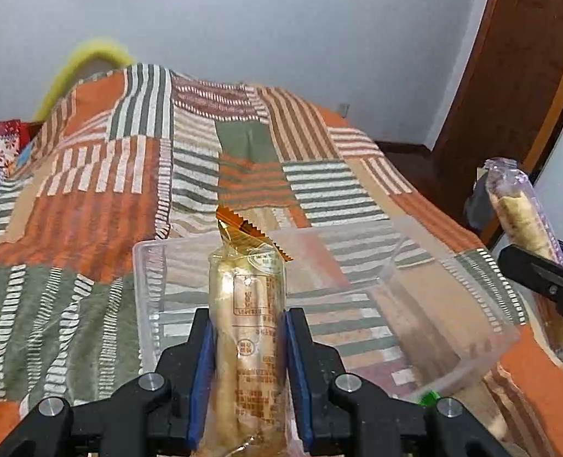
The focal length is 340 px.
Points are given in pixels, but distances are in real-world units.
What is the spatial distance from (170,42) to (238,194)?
106.1cm

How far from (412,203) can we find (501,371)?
314mm

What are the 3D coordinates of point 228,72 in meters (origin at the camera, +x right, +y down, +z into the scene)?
(-0.227, -0.699, 1.377)

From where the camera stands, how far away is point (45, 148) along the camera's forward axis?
1.584 ft

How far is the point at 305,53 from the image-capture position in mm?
1451

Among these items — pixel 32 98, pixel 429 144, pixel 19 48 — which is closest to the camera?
pixel 19 48

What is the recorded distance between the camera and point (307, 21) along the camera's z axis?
1.334m

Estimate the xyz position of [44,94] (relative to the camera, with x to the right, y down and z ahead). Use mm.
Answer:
(-963, -563, 1053)

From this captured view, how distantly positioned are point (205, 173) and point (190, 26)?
104.9 cm

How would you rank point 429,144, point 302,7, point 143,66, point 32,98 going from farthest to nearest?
point 429,144, point 302,7, point 32,98, point 143,66

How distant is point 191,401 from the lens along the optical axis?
0.071m

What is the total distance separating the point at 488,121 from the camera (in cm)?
169.7

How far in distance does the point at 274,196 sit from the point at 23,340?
386 mm

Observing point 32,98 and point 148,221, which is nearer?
point 148,221

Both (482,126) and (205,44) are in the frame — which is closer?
(205,44)

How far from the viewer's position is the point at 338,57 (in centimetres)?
152.4

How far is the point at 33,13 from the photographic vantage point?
0.814 metres

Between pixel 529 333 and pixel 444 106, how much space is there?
209.2cm

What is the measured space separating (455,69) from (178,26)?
173.1 centimetres

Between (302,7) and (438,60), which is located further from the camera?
(438,60)

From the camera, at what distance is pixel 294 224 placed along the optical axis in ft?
1.490

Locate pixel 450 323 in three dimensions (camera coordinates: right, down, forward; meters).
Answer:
(0.168, 0.092, 0.293)

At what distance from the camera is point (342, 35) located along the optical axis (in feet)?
4.747
